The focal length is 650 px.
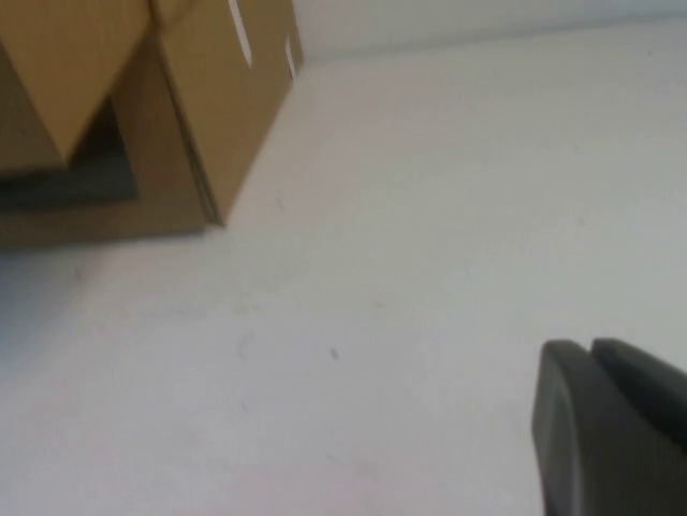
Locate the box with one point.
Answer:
[225,96]

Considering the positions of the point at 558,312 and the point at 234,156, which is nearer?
the point at 558,312

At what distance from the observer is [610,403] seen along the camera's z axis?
0.09 meters

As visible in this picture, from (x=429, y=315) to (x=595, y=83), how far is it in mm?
351

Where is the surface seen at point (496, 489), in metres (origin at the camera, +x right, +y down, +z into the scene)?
(0.065, 0.091, 0.264)

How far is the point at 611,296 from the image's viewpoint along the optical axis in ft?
1.15

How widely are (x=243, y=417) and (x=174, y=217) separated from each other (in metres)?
0.20

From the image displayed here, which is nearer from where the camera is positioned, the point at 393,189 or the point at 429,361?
the point at 429,361

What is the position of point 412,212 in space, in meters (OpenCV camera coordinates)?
(0.054, -0.037, 0.451)

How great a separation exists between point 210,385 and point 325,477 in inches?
3.54

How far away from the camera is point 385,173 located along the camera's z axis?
0.50m

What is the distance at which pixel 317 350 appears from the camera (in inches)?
13.74

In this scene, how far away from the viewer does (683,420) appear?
87 millimetres

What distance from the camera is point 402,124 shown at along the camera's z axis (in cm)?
57.8

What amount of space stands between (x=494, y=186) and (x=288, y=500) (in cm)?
27.9

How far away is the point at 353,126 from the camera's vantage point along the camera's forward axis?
1.929 feet

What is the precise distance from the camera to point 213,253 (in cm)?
44.6

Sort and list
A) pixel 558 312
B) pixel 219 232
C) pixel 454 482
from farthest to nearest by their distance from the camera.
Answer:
pixel 219 232 → pixel 558 312 → pixel 454 482
